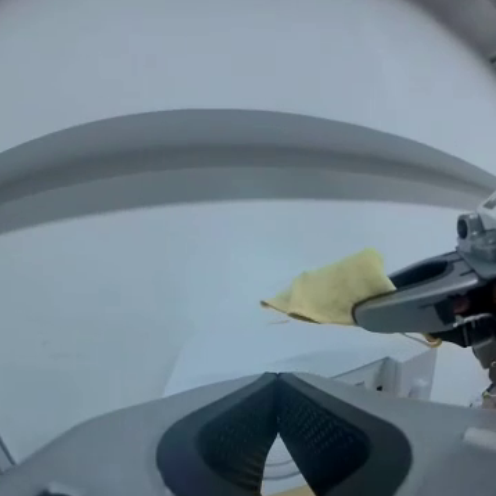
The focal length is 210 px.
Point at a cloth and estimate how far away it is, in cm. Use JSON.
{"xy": [327, 287], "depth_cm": 18.2}
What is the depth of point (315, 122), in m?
0.44
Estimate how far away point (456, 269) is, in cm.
13.9
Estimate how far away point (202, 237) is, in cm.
52.7
